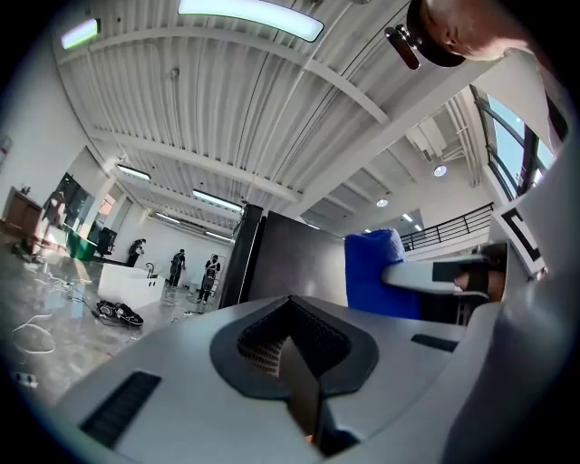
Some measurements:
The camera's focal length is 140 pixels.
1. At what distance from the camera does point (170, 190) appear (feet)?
11.0 ft
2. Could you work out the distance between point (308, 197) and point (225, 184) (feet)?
6.3 ft
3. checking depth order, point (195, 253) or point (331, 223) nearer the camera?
Point (195, 253)
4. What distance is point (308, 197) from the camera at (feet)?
8.4 ft
